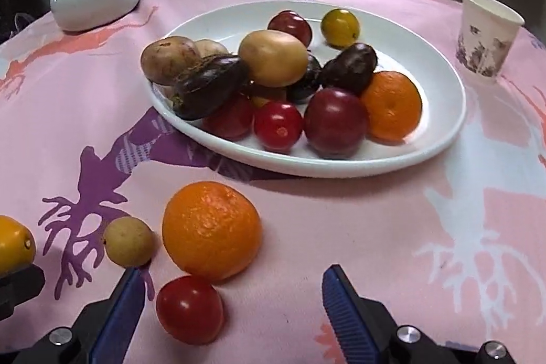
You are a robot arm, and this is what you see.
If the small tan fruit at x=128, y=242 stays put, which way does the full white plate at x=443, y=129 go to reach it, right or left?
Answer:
left
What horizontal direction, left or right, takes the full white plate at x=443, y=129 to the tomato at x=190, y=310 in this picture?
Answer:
left
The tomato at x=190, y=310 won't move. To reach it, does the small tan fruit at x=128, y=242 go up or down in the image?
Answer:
down
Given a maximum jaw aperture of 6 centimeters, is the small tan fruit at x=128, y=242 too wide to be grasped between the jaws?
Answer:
no
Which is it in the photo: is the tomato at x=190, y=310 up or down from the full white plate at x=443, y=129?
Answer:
down
